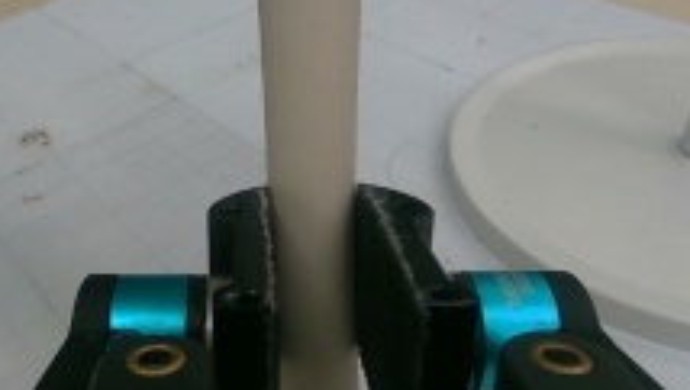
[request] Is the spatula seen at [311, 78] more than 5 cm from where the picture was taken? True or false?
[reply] true
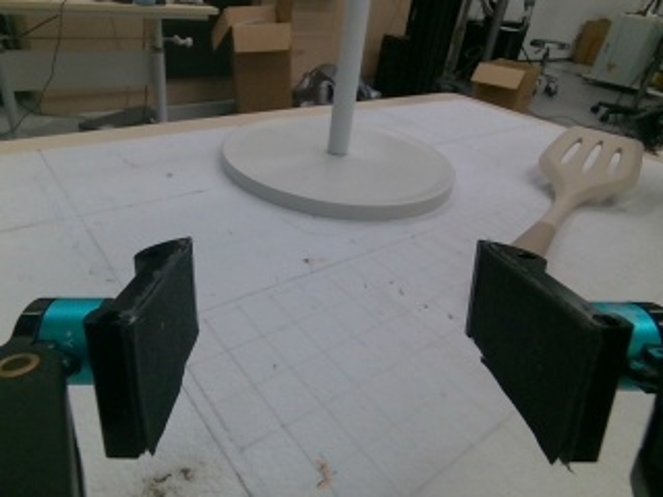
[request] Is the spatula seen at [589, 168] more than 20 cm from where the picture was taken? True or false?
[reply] true
